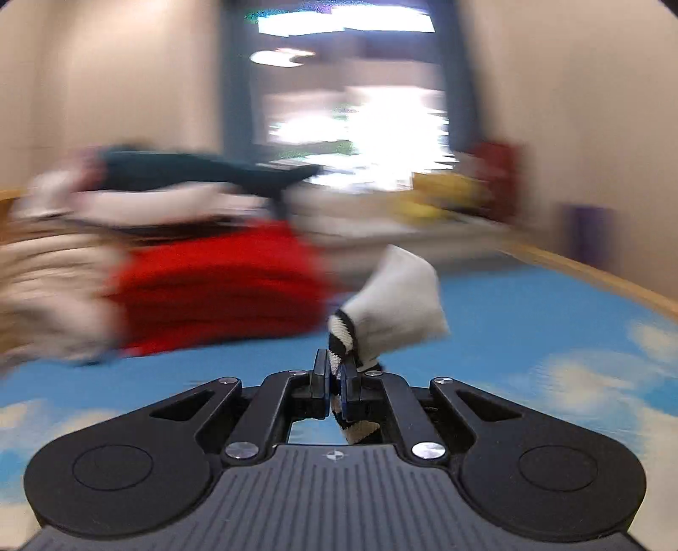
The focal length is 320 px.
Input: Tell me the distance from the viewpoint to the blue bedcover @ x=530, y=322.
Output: Roughly 63 centimeters.
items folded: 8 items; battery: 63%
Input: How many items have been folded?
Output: 8 items
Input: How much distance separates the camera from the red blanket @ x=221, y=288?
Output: The red blanket @ x=221, y=288 sits about 68 centimeters away.
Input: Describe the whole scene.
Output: A black two-fingered gripper in the foreground holds a white fabric item with a striped edge over a blue bed with pale patterns. Behind it, folded fabrics in red, cream and dark teal are piled on the left. A bright window with dark curtains is at the back, with yellow and red items near the sill.
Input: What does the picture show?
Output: A black gripper holds a white cloth item with a black-and-white striped band above a blue patterned bed.
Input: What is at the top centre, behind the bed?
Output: A bright window with curtains
